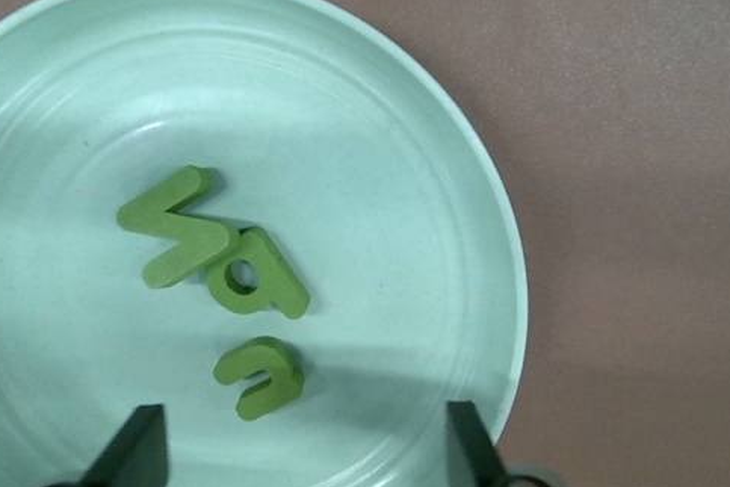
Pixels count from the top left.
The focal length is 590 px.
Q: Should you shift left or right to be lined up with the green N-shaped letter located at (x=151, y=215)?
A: Left, no doubt.
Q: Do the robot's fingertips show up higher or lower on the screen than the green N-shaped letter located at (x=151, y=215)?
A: In the image, the robot's fingertips appear lower than the green N-shaped letter located at (x=151, y=215).
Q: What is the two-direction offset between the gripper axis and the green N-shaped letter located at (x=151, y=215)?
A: The gripper should go 4.9 cm to the left and 5.5 cm up.
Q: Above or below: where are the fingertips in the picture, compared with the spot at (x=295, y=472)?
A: The fingertips appear above the spot at (x=295, y=472) in the picture.
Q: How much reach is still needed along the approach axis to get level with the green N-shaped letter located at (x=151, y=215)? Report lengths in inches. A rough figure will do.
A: 1 inch more.
